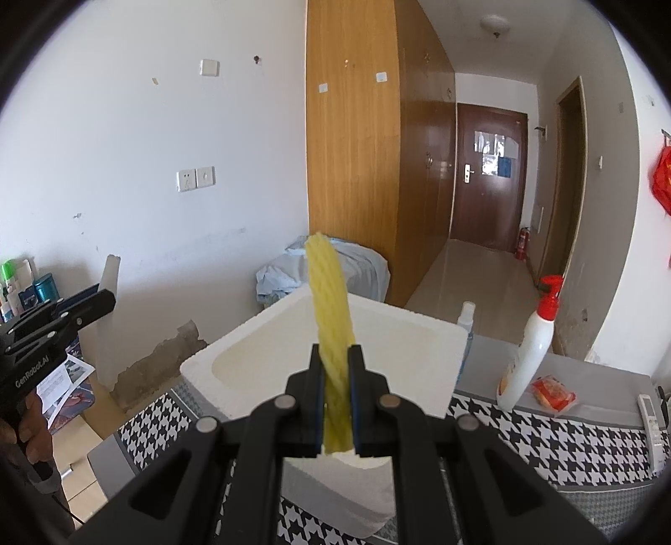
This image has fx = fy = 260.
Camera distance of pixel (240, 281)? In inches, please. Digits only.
50.0
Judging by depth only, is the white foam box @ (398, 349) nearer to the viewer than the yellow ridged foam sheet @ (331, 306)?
No
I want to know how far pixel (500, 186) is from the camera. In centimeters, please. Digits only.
281.1
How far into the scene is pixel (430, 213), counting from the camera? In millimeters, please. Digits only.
2069
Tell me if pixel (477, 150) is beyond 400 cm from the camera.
No
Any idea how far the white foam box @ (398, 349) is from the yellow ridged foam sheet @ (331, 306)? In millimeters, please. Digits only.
147
